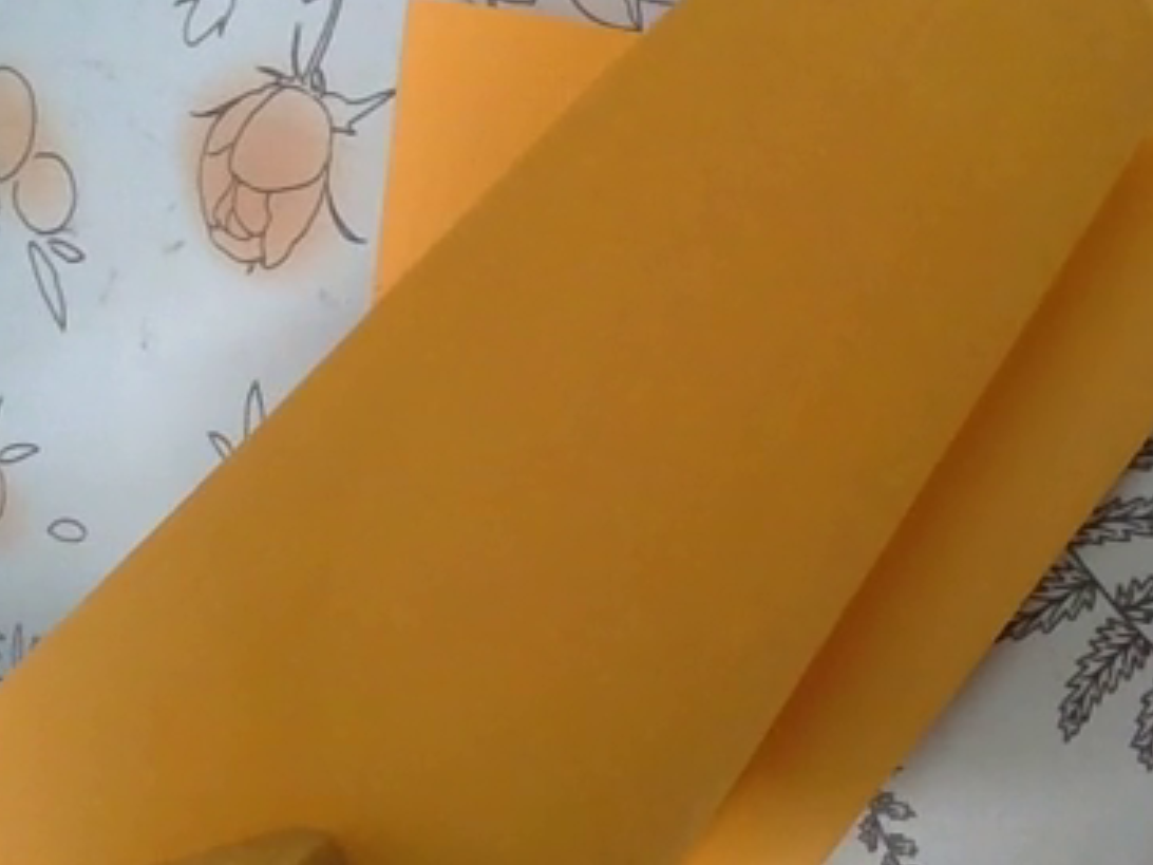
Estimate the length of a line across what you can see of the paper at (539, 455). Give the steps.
Physical span ≈ 4.0 cm
Opposite edges: (384, 302), (784, 698)
Span in the image = √((784 − 384)² + (698 − 302)²) = 563 px
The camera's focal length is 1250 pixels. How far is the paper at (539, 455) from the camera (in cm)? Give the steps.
Depth = focal length × physical span ÷ span in the image = 1250 × 4.0 ÷ 563 = 8.9 cm
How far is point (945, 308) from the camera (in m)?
0.084
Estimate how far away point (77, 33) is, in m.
0.130
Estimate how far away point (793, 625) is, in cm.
8.8
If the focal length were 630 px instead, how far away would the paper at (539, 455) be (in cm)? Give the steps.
Depth = focal length × physical span ÷ span in the image = 630 × 4.0 ÷ 563 = 4.5 cm
